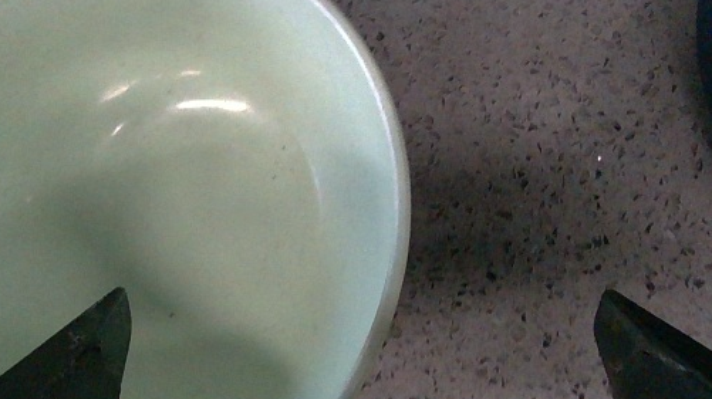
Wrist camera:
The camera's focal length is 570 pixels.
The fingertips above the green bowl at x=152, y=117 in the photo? No
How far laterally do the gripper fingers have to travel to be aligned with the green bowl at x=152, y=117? Left 54 millimeters
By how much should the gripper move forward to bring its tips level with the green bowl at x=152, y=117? Around 82 millimeters
